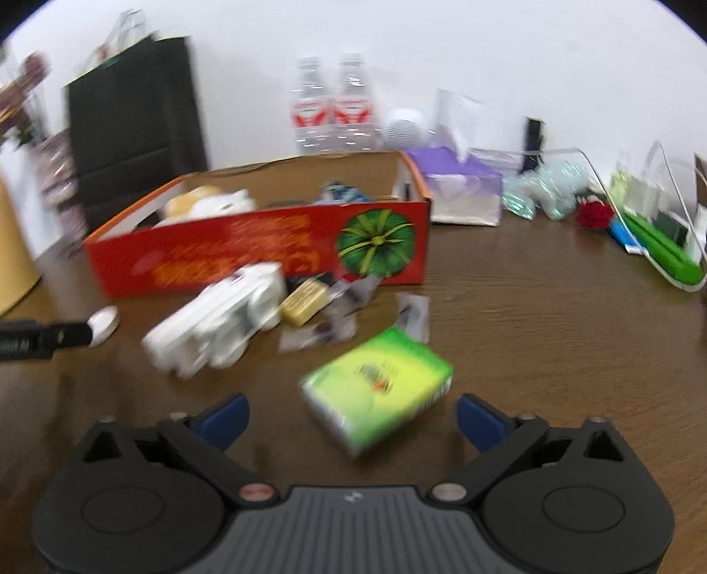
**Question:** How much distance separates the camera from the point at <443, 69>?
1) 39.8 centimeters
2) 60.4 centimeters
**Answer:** 1)

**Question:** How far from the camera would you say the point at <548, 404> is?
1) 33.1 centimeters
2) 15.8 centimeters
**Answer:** 2)

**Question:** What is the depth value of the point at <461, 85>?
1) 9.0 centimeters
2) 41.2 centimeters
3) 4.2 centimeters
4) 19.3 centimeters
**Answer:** 2)

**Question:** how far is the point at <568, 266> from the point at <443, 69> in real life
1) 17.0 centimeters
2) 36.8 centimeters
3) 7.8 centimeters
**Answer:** 2)

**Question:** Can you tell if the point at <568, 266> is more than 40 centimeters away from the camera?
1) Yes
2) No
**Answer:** 2)

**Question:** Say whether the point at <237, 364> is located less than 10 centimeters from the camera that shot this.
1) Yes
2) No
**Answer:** 2)

